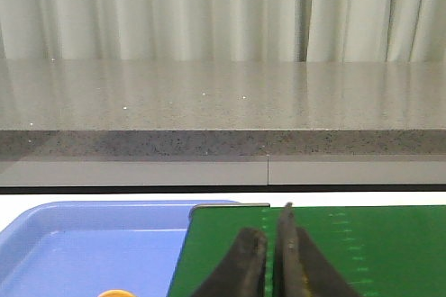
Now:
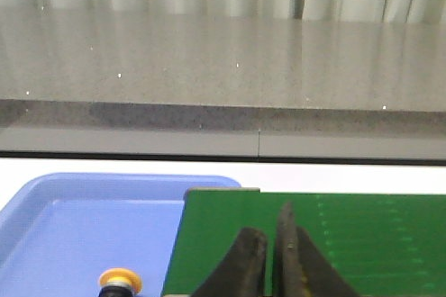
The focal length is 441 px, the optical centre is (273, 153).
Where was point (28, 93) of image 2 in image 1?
[32, 124]
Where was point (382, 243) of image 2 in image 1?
[407, 252]
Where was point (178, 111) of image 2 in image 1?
[184, 137]
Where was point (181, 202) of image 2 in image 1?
[185, 226]
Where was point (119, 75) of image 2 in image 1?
[124, 108]
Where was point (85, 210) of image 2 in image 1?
[84, 239]
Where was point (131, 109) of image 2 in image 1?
[135, 137]
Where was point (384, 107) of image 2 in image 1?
[396, 127]
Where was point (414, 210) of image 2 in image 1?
[439, 219]
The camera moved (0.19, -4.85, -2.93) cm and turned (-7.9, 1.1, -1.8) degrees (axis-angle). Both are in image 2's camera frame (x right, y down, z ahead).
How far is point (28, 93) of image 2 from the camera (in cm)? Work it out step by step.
Same point in image 1: (32, 124)
Lens distortion: small
With the camera's turn undone = (32, 124) rotated by (7.9, -1.1, 1.8) degrees = (18, 53)
Parallax in y = 53 - 93 = -40 px
Pixels from centre = 53 - 153 = -100 px
Depth = (focal length * move down - pixels from centre * move ahead) / parallax = (441 * (-4.85) - (-100) * (-2.93)) / (-40) = (-2138.85 - 293) / (-40) = -2431.85 / (-40) = 60.8 cm
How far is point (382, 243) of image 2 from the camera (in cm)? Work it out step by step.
Same point in image 1: (407, 252)
Lens distortion: small
With the camera's turn undone = (407, 252) rotated by (7.9, -1.1, 1.8) degrees = (393, 193)
Parallax in y = 193 - 243 = -50 px
Pixels from centre = 193 - 153 = 40 px
Depth = (focal length * move down - pixels from centre * move ahead) / parallax = (441 * (-4.85) - 40 * (-2.93)) / (-50) = (-2138.85 - (-117.2)) / (-50) = -2021.65 / (-50) = 40.4 cm
